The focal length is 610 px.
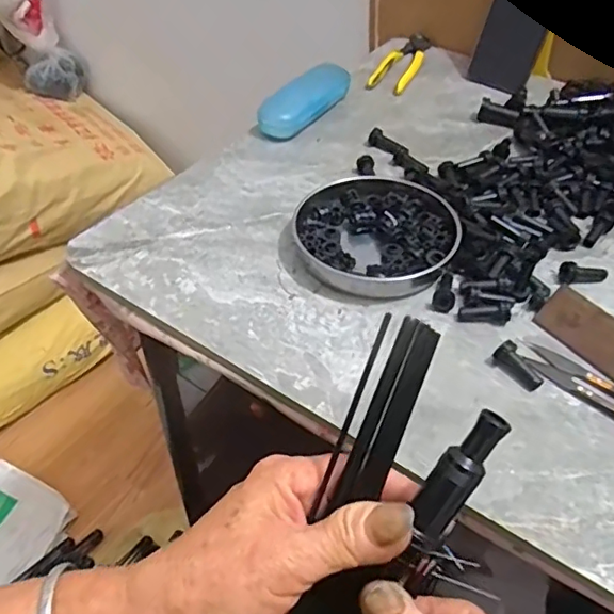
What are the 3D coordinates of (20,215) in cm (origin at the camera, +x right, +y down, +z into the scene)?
(-56.1, -17.9, 119.0)

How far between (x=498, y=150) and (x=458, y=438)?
37.5 centimetres

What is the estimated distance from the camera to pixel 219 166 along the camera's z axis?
0.639 metres

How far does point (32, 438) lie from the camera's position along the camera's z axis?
4.388 ft

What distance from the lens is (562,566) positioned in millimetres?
354

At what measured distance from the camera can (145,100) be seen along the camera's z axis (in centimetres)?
177.3

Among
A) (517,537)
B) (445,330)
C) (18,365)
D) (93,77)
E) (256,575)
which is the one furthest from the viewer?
(93,77)

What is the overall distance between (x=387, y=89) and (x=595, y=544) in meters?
0.601

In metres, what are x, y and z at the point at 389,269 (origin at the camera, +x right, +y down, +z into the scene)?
(0.069, -0.032, 0.507)

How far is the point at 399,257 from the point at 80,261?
0.904ft

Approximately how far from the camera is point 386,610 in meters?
0.252

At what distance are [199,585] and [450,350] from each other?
278mm

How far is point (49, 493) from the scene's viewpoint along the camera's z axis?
4.016 ft

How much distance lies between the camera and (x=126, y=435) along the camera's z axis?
133.1cm

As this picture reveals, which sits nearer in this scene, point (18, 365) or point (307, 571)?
point (307, 571)

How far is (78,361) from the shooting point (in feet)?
4.574

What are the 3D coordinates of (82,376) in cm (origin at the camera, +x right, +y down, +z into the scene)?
(-53.1, 16.5, 143.7)

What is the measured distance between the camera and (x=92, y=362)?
56.35 inches

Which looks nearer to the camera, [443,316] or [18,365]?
[443,316]

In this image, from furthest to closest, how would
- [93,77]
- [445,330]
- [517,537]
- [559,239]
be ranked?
[93,77] → [559,239] → [445,330] → [517,537]

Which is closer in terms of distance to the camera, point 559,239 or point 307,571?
point 307,571

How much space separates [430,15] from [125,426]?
1.017 m

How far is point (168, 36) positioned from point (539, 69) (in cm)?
119.9
